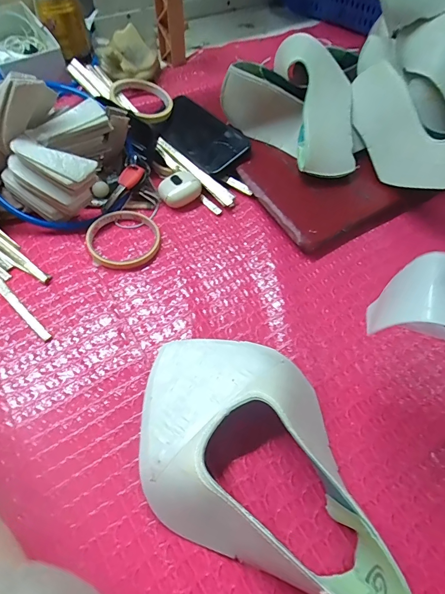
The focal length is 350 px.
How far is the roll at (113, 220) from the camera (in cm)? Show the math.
Edge pixels: (85, 240), (161, 240)
Real span ≈ 9.2 cm
Span in pixels = 161 − 85 = 76 px
Depth = focal length × real span / span in pixels = 350 × 9.2 / 76 = 42.4 cm
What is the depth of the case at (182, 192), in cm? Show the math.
Edge pixels: (161, 200), (197, 179)
Real span ≈ 5.5 cm
Span in pixels = √((197 − 161)² + (200 − 179)²) = 42 px
Depth = focal length × real span / span in pixels = 350 × 5.5 / 42 = 45.8 cm
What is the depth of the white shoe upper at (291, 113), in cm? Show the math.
Edge pixels: (302, 32), (302, 172)
Real span ≈ 19.4 cm
Span in pixels = 172 − 32 = 140 px
Depth = focal length × real span / span in pixels = 350 × 19.4 / 140 = 48.5 cm
